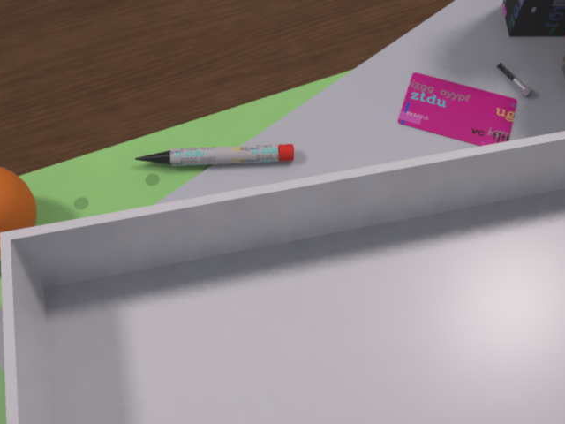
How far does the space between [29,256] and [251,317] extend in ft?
0.476

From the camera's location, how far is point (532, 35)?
2.001 feet

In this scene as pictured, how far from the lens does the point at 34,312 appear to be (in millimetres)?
456

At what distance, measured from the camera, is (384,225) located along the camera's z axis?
520 mm

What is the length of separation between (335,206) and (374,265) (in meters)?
0.055

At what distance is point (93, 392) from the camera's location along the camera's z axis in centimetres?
45.9

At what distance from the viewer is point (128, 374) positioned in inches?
18.30

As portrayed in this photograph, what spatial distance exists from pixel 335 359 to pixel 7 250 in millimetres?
212

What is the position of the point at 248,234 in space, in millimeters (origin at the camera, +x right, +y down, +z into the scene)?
(-23, 15, 490)

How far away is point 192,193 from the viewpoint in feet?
1.747

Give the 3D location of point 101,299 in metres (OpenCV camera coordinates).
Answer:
(-0.121, 0.059, 0.490)

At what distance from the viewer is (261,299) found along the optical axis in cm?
49.1

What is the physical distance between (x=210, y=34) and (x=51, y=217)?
1334mm

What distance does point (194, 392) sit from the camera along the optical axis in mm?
460

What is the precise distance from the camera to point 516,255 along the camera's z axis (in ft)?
1.671

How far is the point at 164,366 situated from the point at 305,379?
0.296 feet

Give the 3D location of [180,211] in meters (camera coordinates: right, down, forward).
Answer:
(-0.062, 0.000, 0.445)

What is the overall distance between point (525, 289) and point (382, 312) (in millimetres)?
101
